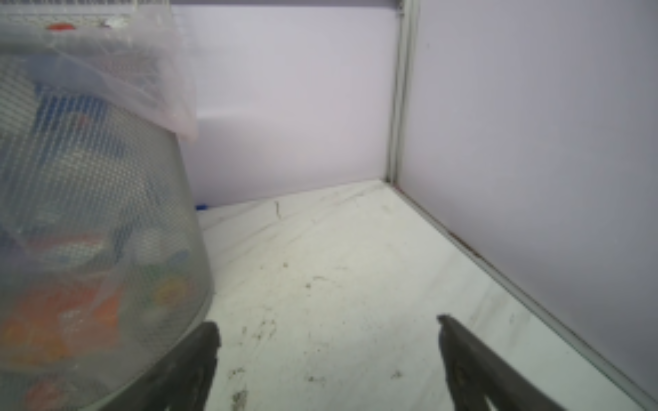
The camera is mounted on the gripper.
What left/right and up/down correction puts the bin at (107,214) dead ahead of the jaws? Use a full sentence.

The sideways and vertical offset from the gripper's axis to the bin at (107,214) is 160 mm to the left and 1 mm up.

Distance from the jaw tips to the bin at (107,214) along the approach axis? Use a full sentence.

The approach-axis offset between the TCP and the bin at (107,214) is 89 mm.

